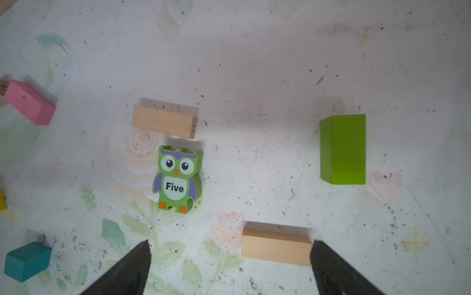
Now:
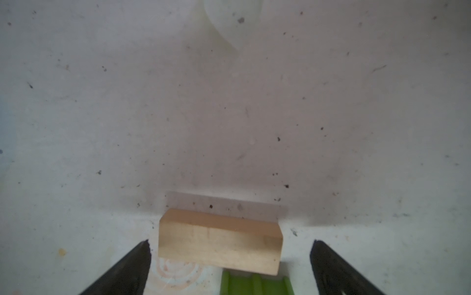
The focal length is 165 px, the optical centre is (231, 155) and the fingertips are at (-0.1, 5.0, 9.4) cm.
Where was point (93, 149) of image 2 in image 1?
[109, 74]
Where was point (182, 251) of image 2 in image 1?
[143, 123]
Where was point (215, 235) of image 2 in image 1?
[160, 113]
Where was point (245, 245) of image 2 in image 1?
[174, 120]
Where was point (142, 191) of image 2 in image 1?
[129, 97]
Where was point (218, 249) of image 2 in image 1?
[161, 122]
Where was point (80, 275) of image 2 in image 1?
[92, 147]
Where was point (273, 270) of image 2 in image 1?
[187, 134]
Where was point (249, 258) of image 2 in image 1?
[176, 127]
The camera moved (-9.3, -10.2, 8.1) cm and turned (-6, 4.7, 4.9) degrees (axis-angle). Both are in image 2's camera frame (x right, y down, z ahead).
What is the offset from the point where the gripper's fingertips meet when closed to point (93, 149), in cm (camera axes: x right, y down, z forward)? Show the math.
Same point in image 1: (109, 74)
Lens distortion: small, but non-square pixels can throw off triangulation
Depth by eye: about 11.1 cm
Right of the camera = (x - centre x) * depth / focal length = (93 - 231) * 11.1 / 165 = -9.3 cm
Down from the camera = (y - centre y) * depth / focal length = (149 - 155) * 11.1 / 165 = -0.4 cm
From the fingertips = (right, down, depth) - fingertips = (-9.3, -0.4, 11.1) - (-0.1, 5.0, 9.4) = (-9.2, -5.4, 1.7) cm
Between the fingers? no
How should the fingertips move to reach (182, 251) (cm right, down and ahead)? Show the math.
Same point in image 1: (143, 123)
Lens distortion: small, but non-square pixels can throw off triangulation
Depth by eye: about 10.3 cm
Right of the camera: about -3.0 cm
Down from the camera: about 5.5 cm
From the fingertips = (right, down, depth) - fingertips = (-3.0, 5.5, 10.3) - (-0.1, 5.0, 9.4) = (-2.9, 0.5, 0.9) cm
Between the fingers? maybe
